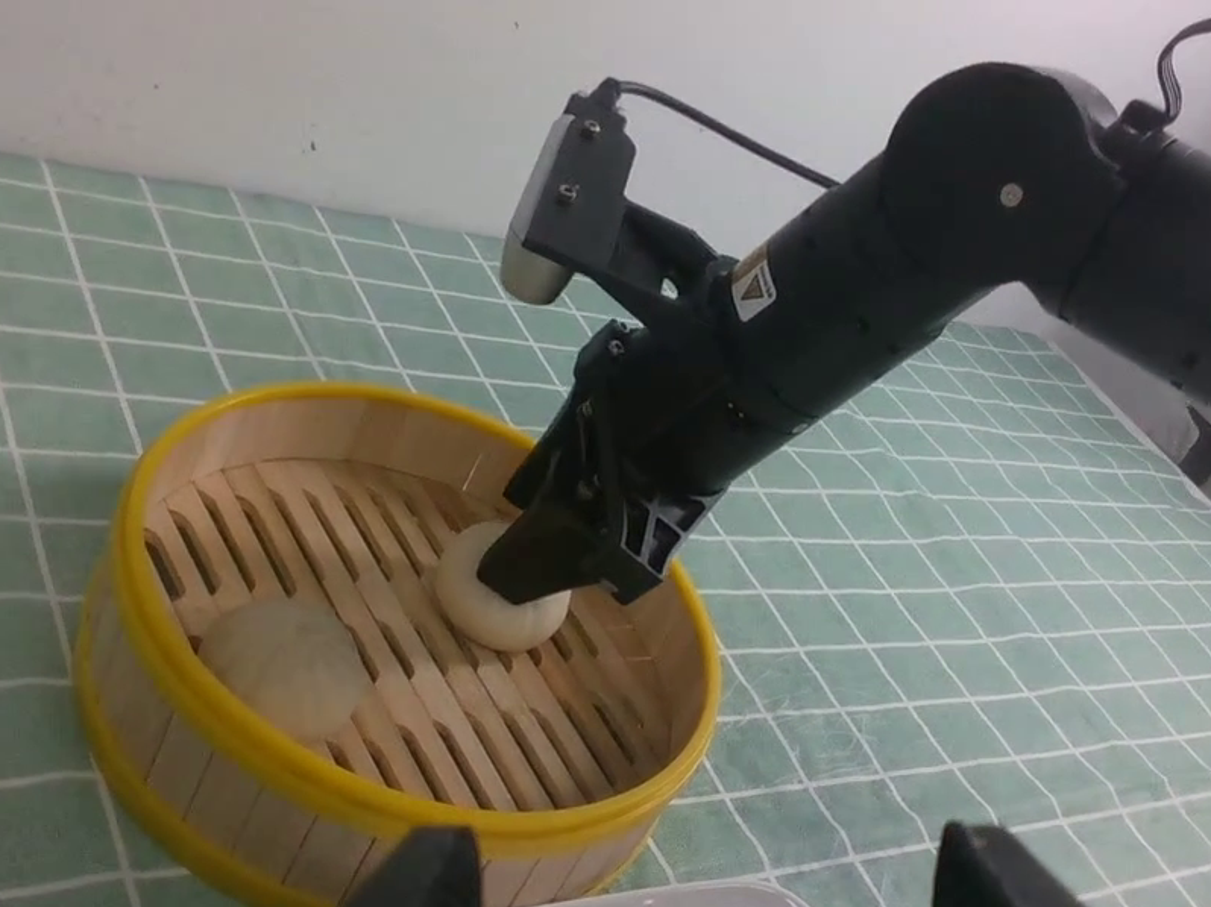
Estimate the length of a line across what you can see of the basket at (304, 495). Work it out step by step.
Actual size ≈ 19.5 cm
Edges: (101, 568), (687, 777)
Apparent size = √((687 − 101)² + (777 − 568)²) = 622 px
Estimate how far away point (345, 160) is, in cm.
75.9
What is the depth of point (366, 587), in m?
0.509
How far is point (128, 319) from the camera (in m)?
0.607
